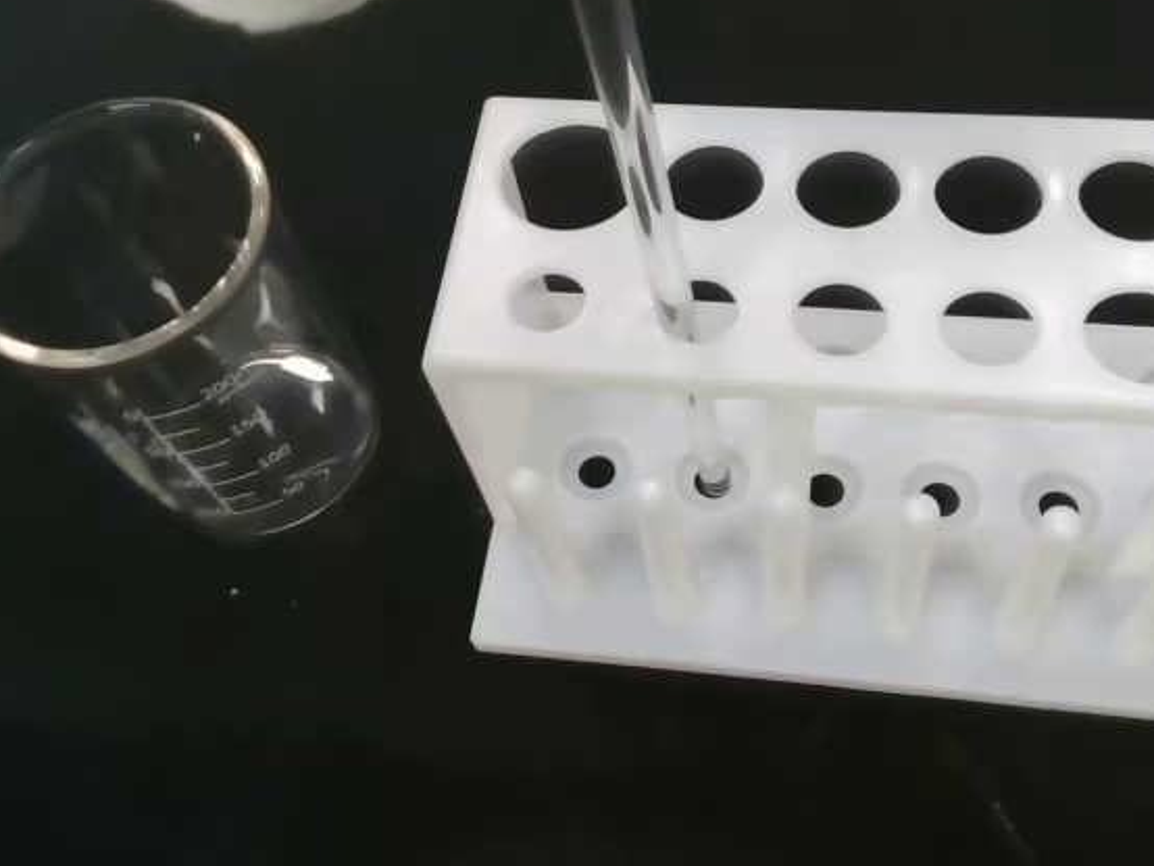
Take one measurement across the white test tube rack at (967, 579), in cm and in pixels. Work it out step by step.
Physical span ≈ 13.1 cm
Edges: (864, 687), (885, 113)
Span in the image = sqrt((885 - 864)^2 + (687 - 113)^2) = 574 px
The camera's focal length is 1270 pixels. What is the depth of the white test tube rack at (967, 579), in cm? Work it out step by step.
Distance = focal length * physical span / span in the image = 1270 * 13.1 / 574 = 29.0 cm
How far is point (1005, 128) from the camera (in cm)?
26.7
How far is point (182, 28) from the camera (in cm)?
42.4
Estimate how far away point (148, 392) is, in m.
0.261
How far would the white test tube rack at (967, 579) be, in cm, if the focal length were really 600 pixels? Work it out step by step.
Distance = focal length * physical span / span in the image = 600 * 13.1 / 574 = 13.7 cm
